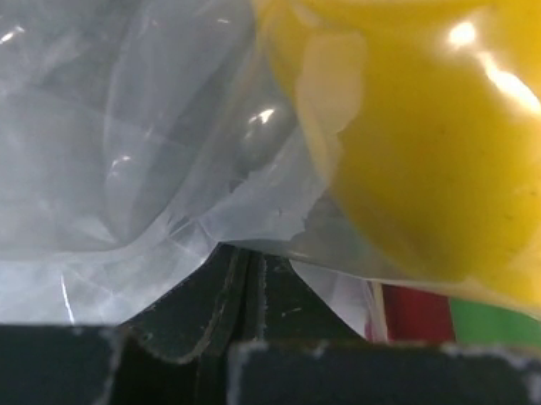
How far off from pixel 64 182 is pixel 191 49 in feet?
0.148

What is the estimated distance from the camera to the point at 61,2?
107 mm

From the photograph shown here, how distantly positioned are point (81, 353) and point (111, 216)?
4.29 inches

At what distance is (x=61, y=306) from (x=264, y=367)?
136 millimetres

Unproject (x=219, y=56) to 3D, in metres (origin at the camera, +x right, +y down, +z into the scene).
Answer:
(-0.011, -0.031, 0.115)

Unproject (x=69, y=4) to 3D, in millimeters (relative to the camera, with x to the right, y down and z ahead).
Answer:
(-40, -39, 107)

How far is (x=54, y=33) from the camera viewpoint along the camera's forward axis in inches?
4.32

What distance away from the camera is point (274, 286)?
0.099 metres

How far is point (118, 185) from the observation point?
0.134 m

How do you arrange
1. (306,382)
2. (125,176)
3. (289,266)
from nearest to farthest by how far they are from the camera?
(306,382), (289,266), (125,176)

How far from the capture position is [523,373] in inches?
1.29

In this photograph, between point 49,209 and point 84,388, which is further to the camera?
point 49,209

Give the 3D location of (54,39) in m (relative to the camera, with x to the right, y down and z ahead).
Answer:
(-0.043, -0.033, 0.111)

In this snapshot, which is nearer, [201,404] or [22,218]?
[201,404]

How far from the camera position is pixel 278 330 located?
8.0 centimetres

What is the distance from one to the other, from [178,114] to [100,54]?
0.81 inches

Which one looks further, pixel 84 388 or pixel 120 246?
pixel 120 246

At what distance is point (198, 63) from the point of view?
0.382 ft

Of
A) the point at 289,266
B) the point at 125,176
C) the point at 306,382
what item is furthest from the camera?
the point at 125,176

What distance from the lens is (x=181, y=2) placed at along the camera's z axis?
0.110m

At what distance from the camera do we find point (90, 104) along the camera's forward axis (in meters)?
0.121

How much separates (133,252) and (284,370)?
0.390 feet
